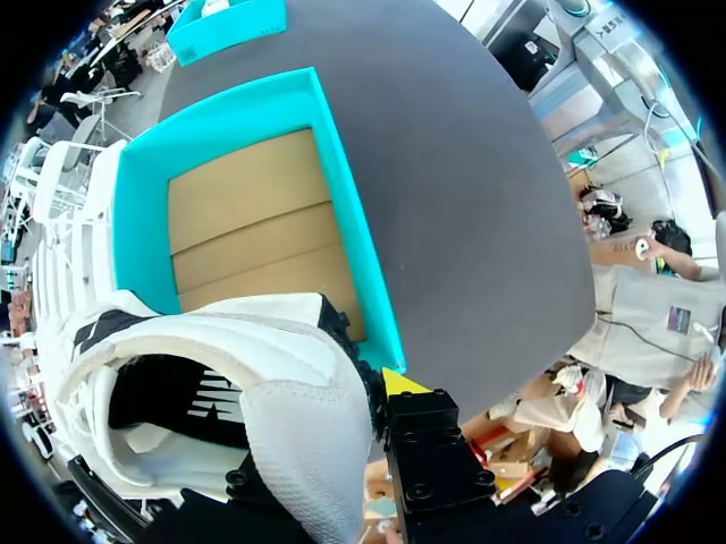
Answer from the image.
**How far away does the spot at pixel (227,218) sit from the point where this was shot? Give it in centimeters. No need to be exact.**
32

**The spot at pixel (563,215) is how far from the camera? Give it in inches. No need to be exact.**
17

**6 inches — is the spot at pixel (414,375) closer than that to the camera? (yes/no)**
no

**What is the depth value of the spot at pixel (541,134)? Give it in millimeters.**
436

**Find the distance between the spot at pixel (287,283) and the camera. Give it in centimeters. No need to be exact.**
33

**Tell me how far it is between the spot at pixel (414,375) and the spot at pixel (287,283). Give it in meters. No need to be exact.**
0.24

